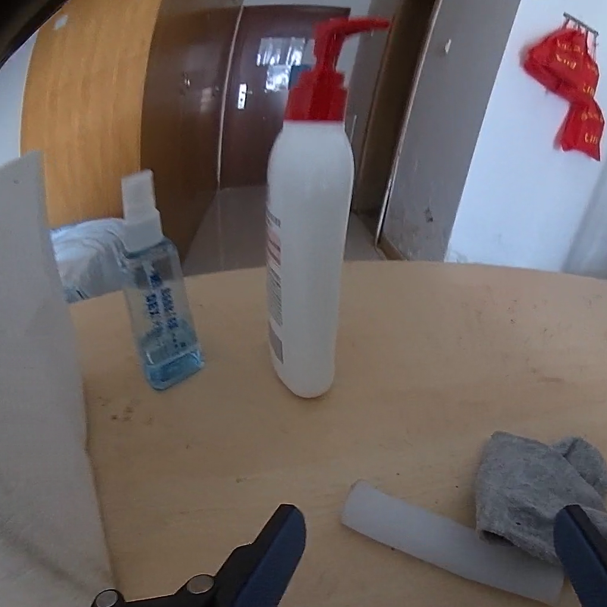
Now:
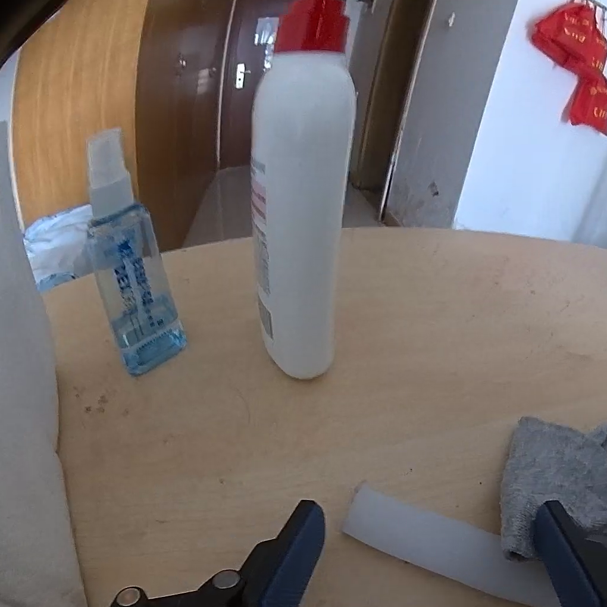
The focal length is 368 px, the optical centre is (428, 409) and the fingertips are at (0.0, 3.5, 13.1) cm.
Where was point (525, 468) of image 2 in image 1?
[496, 469]
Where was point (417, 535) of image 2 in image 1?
[403, 525]
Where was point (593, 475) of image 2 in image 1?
[555, 479]
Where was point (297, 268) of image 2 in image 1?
[306, 305]
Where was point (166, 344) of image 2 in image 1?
[187, 364]
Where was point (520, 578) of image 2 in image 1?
[491, 564]
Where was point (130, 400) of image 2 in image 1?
[153, 411]
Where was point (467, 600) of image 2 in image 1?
[446, 582]
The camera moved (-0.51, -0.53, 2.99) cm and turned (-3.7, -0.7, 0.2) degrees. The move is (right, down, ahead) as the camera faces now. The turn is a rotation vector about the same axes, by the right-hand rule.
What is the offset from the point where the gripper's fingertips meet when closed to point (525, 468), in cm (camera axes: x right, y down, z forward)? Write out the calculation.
Same point in image 1: (496, 469)
Lens distortion: too large to triangulate
Depth by eye: about 14.8 cm
Right of the camera: about 4.1 cm
Down from the camera: about 2.4 cm
From the fingertips = (right, down, depth) - fingertips = (4.1, 2.4, 14.8) - (0.0, 3.5, 13.1) = (4.1, -1.1, 1.7) cm
Between the fingers? no
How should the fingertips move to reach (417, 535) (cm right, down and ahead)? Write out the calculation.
Same point in image 1: (403, 525)
Lens distortion: small
Corrected for the turn = (403, 525) rotated by (3.7, 0.7, -0.2) degrees = (408, 499)
Parallax in y = 499 - 535 = -36 px
Pixels from centre = 499 - 409 = 90 px
Depth = (focal length * move down - pixels from centre * move ahead) / parallax = (368 * (-0.53) - 90 * 2.99) / (-36) = (-195.04 - 269.1) / (-36) = -464.14 / (-36) = 12.9 cm
Right of the camera: about -0.4 cm
Down from the camera: about 4.6 cm
From the fingertips = (right, down, depth) - fingertips = (-0.4, 4.6, 12.9) - (0.0, 3.5, 13.1) = (-0.4, 1.1, -0.2) cm
Between the fingers? maybe
